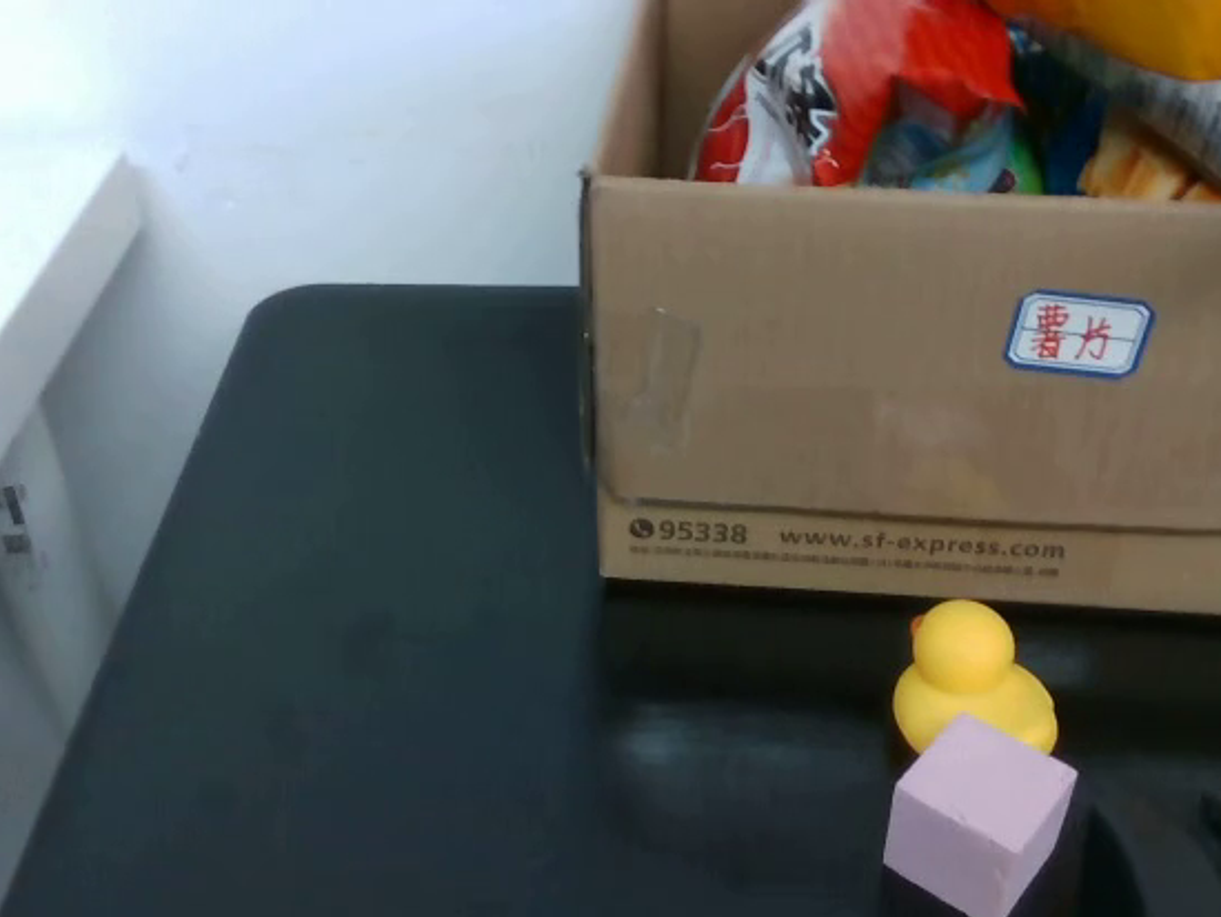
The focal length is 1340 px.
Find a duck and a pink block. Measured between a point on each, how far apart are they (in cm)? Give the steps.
Duck: at (966, 671), depth ≈ 40.7 cm
Pink block: at (982, 800), depth ≈ 36.6 cm
Gap across the image ≈ 3.2 cm
Depth gap = 40.7 − 36.6 = 4.1 cm
Straight-line distance = √(gap across the image² + depth gap²) = √(3.2² + 4.1²) = 5.2 cm
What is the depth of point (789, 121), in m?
0.43
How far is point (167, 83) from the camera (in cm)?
60.3
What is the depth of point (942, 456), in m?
0.43
